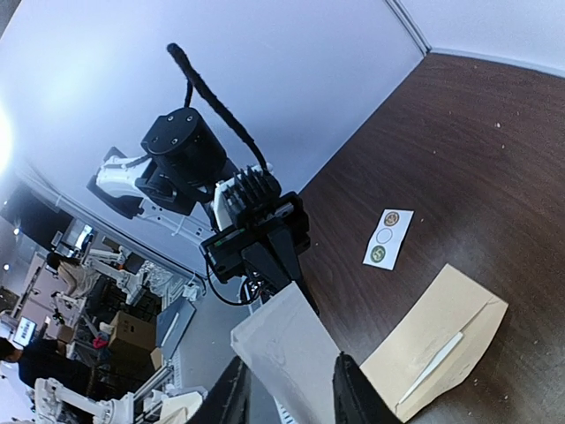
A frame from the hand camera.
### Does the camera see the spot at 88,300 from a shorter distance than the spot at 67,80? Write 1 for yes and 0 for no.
0

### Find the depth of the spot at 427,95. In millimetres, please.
630

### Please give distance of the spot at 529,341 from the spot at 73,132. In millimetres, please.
973

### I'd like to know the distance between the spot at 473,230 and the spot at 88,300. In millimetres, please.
3794

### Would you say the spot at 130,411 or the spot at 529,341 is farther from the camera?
spot at 130,411

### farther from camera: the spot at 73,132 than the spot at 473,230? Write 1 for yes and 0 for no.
1

